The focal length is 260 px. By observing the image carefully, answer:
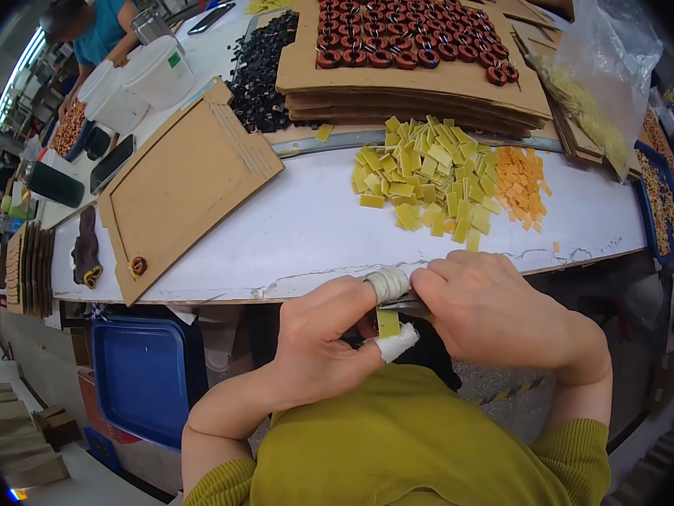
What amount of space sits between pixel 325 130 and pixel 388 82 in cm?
11.2

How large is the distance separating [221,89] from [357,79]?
0.24 meters

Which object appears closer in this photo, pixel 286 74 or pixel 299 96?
pixel 286 74

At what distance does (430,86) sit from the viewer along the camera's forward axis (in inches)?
9.00

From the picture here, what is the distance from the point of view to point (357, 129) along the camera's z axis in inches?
12.45

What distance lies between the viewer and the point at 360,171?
1.002 feet

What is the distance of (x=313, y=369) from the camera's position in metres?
0.15

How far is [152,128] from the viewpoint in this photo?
37.6 centimetres

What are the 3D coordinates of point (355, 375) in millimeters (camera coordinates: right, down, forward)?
(13, 80, 156)

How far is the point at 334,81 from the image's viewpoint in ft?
0.77

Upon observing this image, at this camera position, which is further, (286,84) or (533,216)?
(533,216)

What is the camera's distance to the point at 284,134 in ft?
1.07

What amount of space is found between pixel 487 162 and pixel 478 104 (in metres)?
0.08

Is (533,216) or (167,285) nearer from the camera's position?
(533,216)

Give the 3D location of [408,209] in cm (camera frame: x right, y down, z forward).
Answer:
(8.4, -5.1, 29.4)

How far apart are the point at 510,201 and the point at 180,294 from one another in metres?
0.47

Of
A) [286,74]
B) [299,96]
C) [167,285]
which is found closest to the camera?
[286,74]

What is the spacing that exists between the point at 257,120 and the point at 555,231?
46.0 centimetres

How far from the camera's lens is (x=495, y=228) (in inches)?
11.24

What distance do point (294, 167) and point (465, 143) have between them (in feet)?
0.73

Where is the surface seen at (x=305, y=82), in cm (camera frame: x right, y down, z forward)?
(-3.4, -18.8, 23.9)

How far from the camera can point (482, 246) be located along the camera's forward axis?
0.29 metres

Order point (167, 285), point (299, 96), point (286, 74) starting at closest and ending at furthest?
point (286, 74), point (299, 96), point (167, 285)
